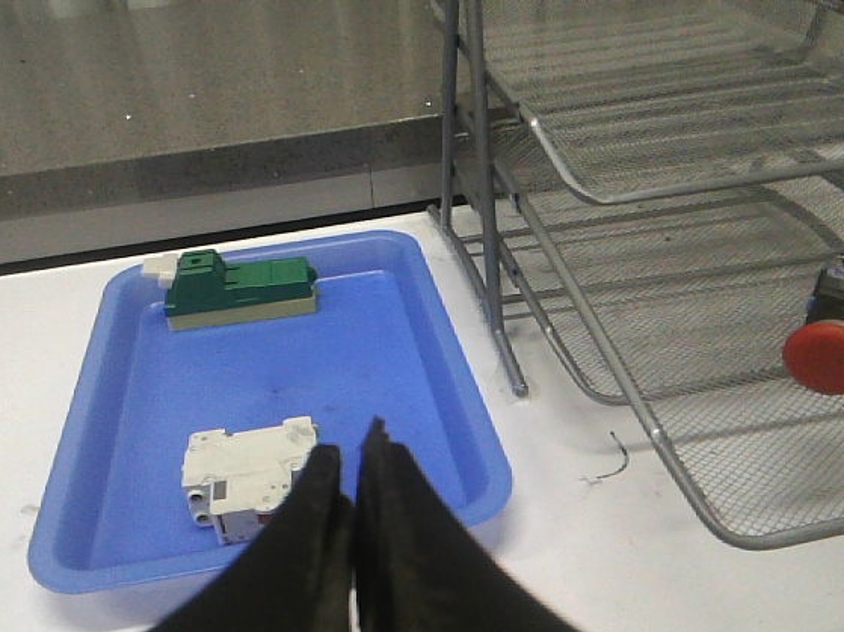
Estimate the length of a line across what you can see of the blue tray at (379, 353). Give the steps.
Physical span ~ 25.6 cm
Opposite edges: (62, 438), (467, 367)
Span in the image = sqrt((467 - 62)**2 + (438 - 367)**2) = 411 px
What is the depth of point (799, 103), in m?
0.457
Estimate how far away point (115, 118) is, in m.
0.750
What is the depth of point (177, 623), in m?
0.069
